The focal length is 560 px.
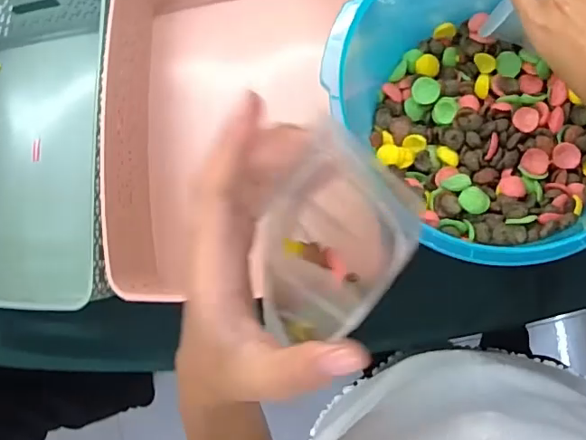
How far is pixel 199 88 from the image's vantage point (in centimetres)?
53.1

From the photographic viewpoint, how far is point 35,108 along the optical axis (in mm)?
568

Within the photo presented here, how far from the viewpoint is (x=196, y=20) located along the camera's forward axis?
0.55m

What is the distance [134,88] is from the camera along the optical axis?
51.7 centimetres

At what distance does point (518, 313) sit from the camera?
0.44 meters

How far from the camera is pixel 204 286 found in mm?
213

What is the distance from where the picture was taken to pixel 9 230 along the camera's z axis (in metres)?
0.54

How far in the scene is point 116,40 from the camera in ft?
1.57

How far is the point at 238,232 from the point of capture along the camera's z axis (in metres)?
0.21
